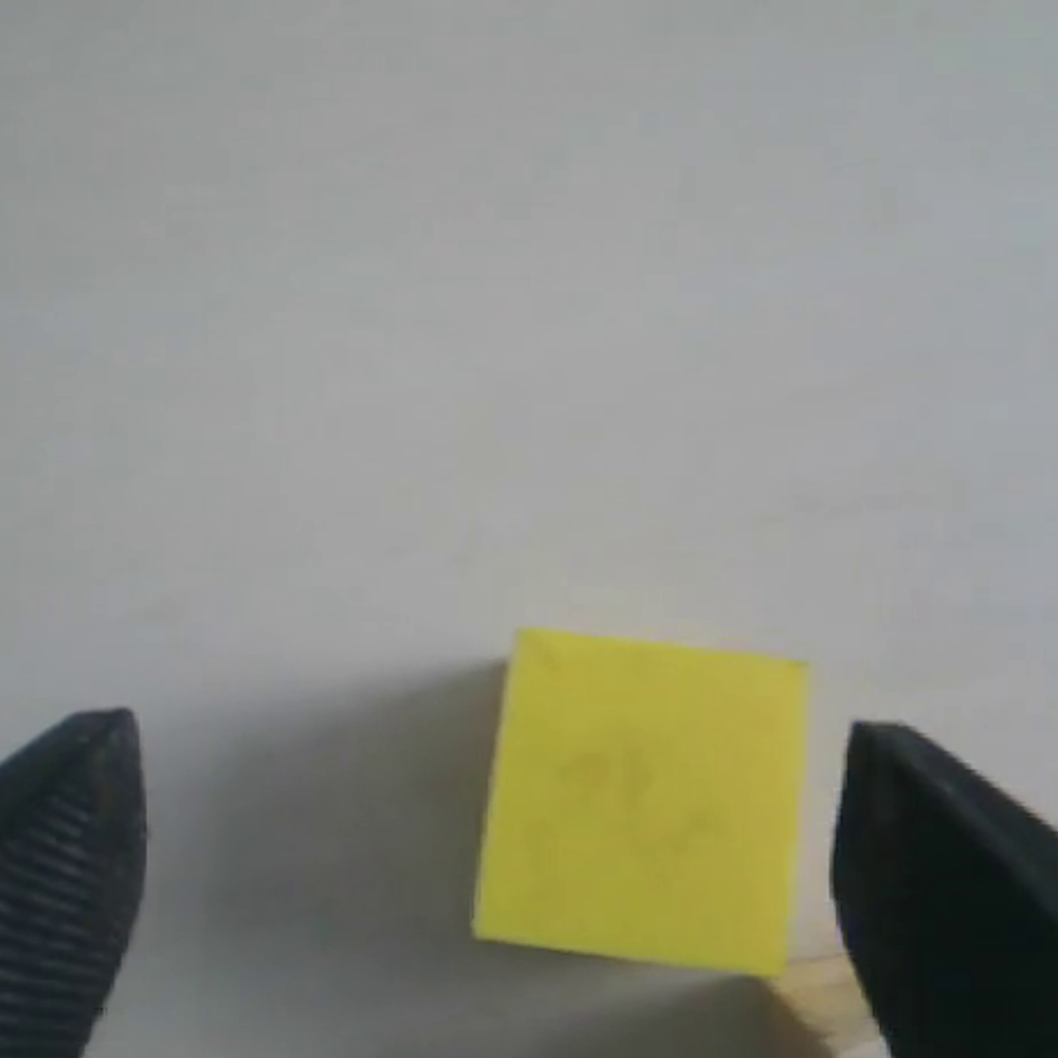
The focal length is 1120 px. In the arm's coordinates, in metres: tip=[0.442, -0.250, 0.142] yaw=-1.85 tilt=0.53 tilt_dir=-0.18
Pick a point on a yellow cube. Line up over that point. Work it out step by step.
Yellow cube: at (649, 756)
Spot straight below the gripper: (529, 750)
Offset right in the picture ≈ 0.023 m
Offset up in the picture ≈ -0.002 m
Picture right, in the arm's axes = (cos(yaw), sin(yaw)) = (cos(-1.85), sin(-1.85)) = (-0.276, -0.961)
Picture up, in the arm's axes = (-sin(yaw), cos(yaw)) = (0.961, -0.276)
Move = offset right × picture right + offset up × picture up = 0.023 × (-0.276, -0.961) + (-0.002) × (0.961, -0.276) = (-0.008, -0.022) m
New position = tip + move = (0.442, -0.250) + (-0.008, -0.022) = (0.434, -0.272) m
Distance to move = √((-0.008)² + (-0.022)²) = 0.023 m
Lined up already (within 0.02 m)? 0.023 ≥ 0.02, so no
